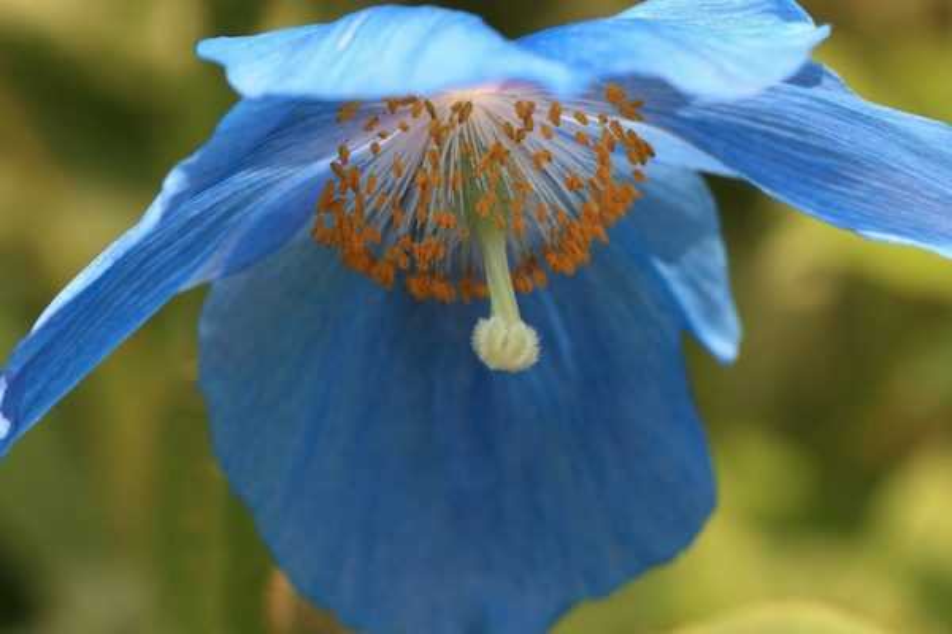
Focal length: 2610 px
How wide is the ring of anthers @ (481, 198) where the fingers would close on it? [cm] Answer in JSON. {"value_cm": 2.9}
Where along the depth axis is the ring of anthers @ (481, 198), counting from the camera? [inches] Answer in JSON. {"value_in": 8.8}
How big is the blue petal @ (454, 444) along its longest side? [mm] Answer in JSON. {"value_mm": 45}
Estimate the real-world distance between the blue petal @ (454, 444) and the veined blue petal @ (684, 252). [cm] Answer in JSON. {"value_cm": 2.7}
